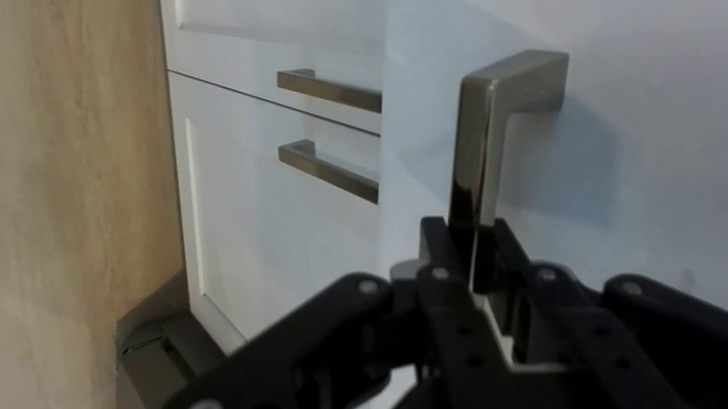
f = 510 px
Q: how far away is the spot at x=292, y=49 from the camera in this shot
A: The photo places the spot at x=292, y=49 at a depth of 437 mm.
Q: Of the two, the spot at x=482, y=149 and the spot at x=415, y=401, which is closest to the camera?
A: Looking at the spot at x=482, y=149 and the spot at x=415, y=401, the camera sits closer to the spot at x=415, y=401.
Q: How far are the silver bar handle near x=477, y=132 and the spot at x=415, y=401 from each other?
A: A straight line from the silver bar handle near x=477, y=132 to the spot at x=415, y=401 would be 83 mm long.
Q: Is the silver bar handle near x=477, y=132 at a shallower depth than the spot at x=188, y=168? Write 1 for yes and 0 for no.
A: 1
Q: Which one's nearer, the spot at x=127, y=37 or the spot at x=614, y=269?
A: Of the spot at x=127, y=37 and the spot at x=614, y=269, the one in front from the camera's view is the spot at x=614, y=269.
Q: Quick one: depth of the spot at x=131, y=214?
A: The depth of the spot at x=131, y=214 is 841 mm.
Q: what's the real distance the spot at x=127, y=37 to the spot at x=482, y=149
A: The Euclidean distance from the spot at x=127, y=37 to the spot at x=482, y=149 measures 756 mm.
Q: The spot at x=292, y=49 is how far from the spot at x=614, y=269?
A: The distance of the spot at x=614, y=269 from the spot at x=292, y=49 is about 340 mm.
